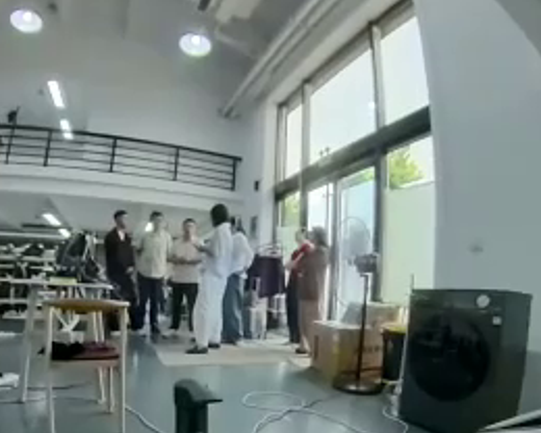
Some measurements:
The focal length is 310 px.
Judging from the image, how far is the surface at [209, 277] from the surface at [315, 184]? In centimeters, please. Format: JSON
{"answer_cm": 223.1}

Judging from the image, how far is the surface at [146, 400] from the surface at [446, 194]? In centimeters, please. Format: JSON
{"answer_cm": 280.3}

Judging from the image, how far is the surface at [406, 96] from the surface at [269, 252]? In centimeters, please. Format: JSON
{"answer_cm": 299.9}

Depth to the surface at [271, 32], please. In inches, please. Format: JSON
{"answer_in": 218.9}

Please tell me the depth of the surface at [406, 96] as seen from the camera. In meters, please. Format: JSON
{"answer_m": 3.519}

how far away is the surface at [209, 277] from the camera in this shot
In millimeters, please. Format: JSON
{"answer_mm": 3507}

